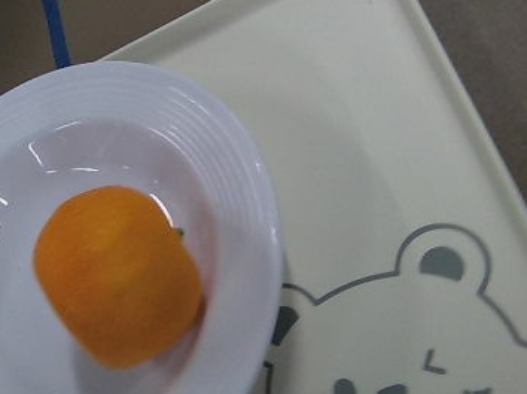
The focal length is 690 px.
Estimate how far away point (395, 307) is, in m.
0.263
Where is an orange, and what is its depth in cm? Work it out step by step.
Pixel: (116, 271)
Endpoints: (79, 195), (158, 353)
Span in the image = √((158 − 79)² + (353 − 195)²) = 177 px
Real span ≈ 6.7 cm
Depth = focal length × real span ÷ span in the image = 690 × 6.7 ÷ 177 = 26.1 cm
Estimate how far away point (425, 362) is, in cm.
25.1
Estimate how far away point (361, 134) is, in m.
0.298
